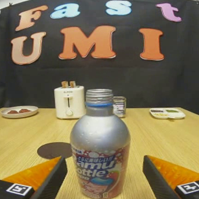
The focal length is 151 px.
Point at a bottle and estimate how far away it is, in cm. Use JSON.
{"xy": [100, 145], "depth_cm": 15.1}
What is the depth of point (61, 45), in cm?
83.3
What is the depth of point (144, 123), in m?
0.58
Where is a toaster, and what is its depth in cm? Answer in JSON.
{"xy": [69, 101], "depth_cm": 61.0}
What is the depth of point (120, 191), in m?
0.20
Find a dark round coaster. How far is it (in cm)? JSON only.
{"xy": [54, 150], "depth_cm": 37.0}
